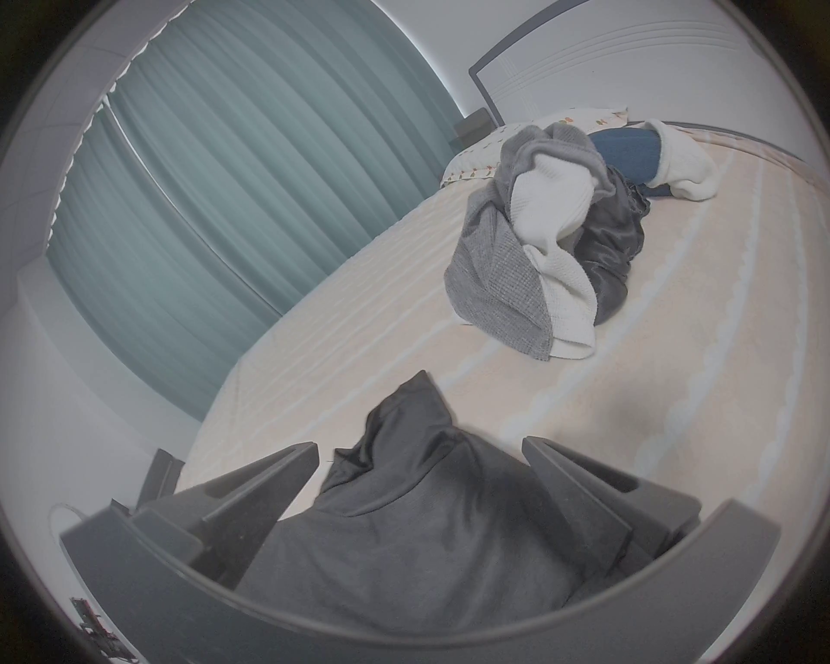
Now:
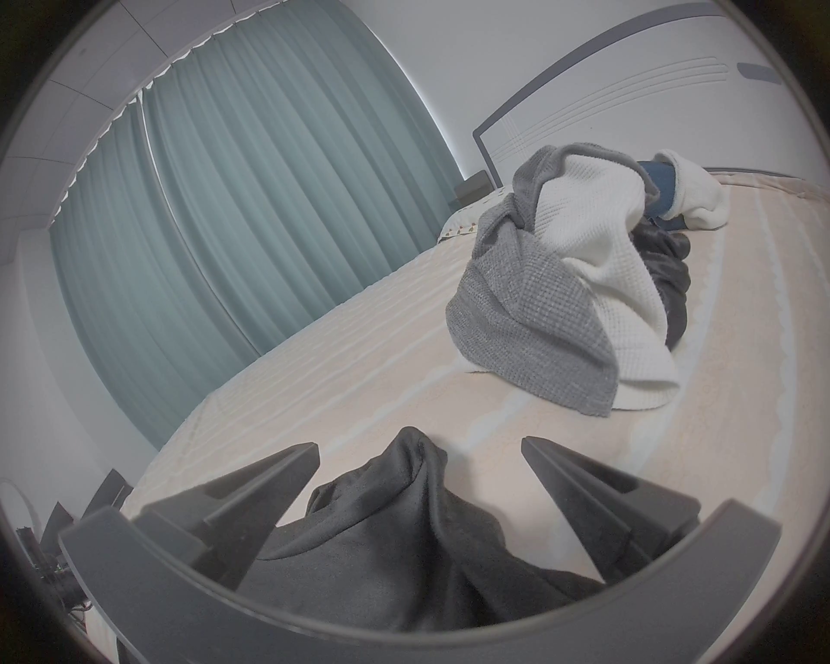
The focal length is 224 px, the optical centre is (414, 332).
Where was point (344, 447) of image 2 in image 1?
[376, 384]
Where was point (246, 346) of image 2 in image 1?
[266, 309]
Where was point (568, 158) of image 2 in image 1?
[537, 157]
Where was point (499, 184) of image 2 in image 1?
[501, 122]
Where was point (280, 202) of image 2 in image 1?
[276, 165]
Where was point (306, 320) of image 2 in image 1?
[319, 276]
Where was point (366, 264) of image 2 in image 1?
[369, 212]
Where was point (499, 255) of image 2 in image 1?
[480, 239]
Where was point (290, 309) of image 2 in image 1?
[302, 267]
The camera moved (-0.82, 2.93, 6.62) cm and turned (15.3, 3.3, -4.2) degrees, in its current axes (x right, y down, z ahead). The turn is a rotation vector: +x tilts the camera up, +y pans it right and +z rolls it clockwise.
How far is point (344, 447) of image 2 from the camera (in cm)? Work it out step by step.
Match in image 1: (376, 384)
Lens distortion: too large to triangulate
Depth by eye ≈ 17.5 cm
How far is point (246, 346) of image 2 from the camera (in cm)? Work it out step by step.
Match in image 1: (266, 309)
Lens distortion: too large to triangulate
Depth by eye ≈ 118.1 cm
